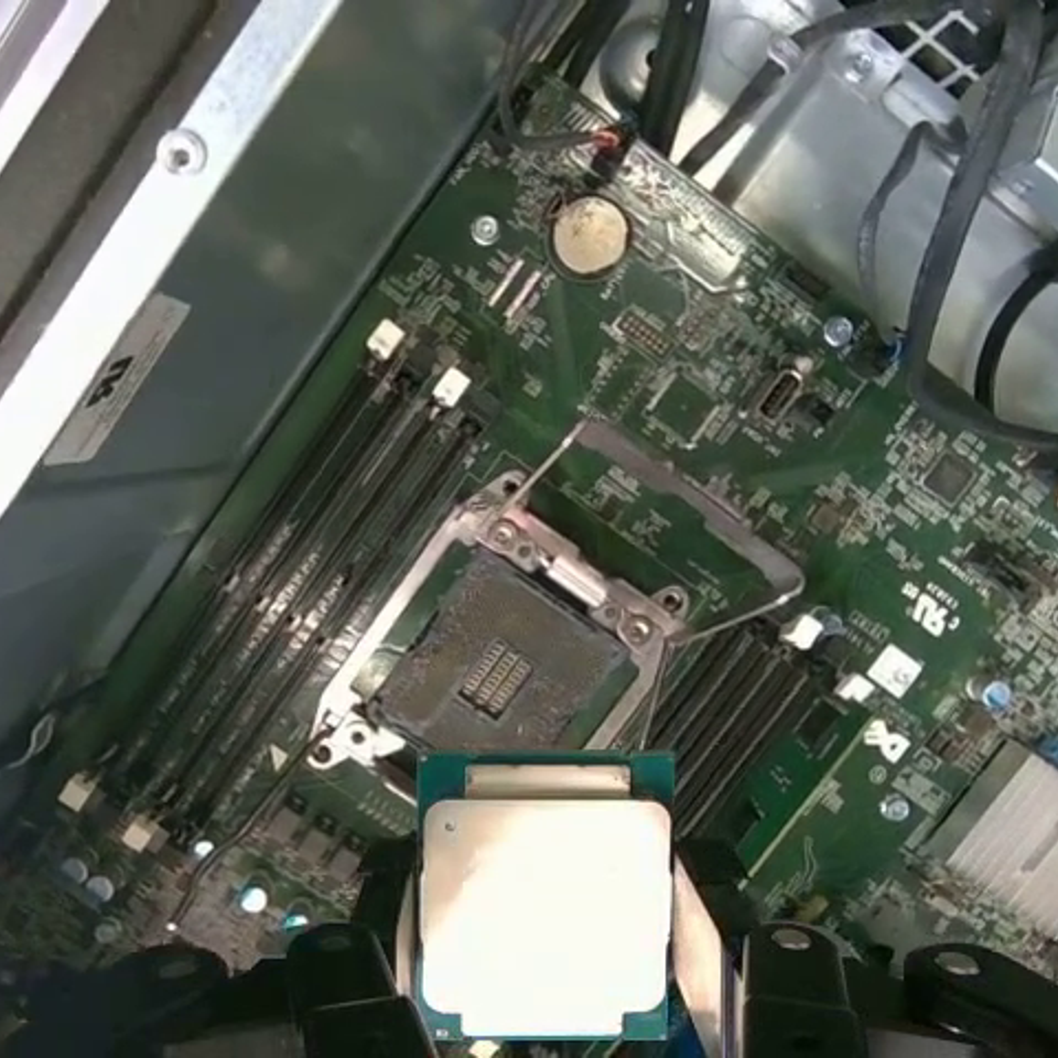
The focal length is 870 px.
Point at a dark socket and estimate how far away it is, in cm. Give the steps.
Position in the image: (499, 649)
Edges: (427, 627), (567, 724)
Apparent span = √((567 − 427)² + (724 − 627)²) = 170 px
Real span ≈ 4.9 cm
Depth = focal length × real span / apparent span = 870 × 4.9 / 170 = 25.1 cm
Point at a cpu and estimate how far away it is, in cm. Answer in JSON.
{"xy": [545, 911], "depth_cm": 14.4}
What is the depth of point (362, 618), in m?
0.248
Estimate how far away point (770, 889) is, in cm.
26.4
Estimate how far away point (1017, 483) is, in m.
0.251
